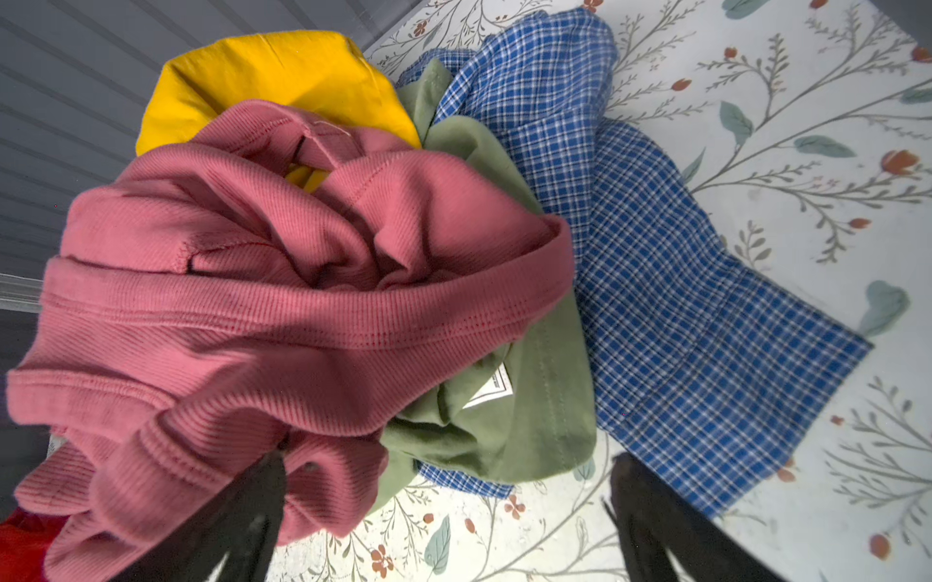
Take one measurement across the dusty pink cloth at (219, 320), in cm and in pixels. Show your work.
Physical span ≈ 18.2 cm
Edges: (80, 195), (383, 469)
Span in pixels = √((383 - 80)² + (469 - 195)²) = 409 px
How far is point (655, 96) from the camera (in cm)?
21.0
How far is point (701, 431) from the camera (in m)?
0.146
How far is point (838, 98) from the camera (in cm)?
16.7
